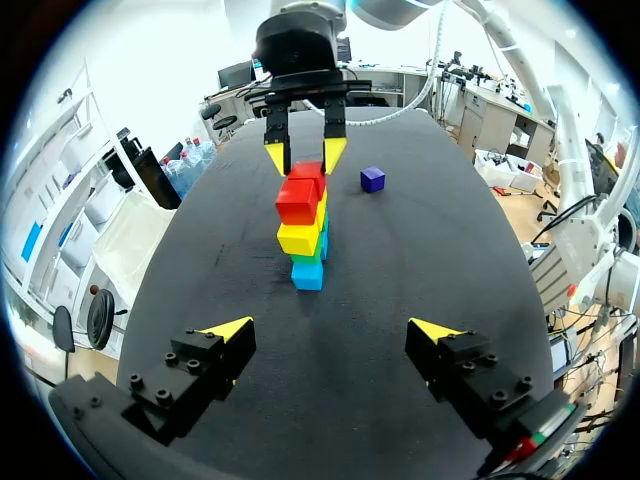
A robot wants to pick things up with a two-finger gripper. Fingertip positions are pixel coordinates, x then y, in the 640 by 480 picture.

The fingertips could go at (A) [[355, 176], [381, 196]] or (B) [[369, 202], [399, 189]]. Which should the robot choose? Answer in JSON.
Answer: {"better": "A", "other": "misses"}

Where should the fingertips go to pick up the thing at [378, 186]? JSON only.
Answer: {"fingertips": [[354, 190], [389, 178]]}

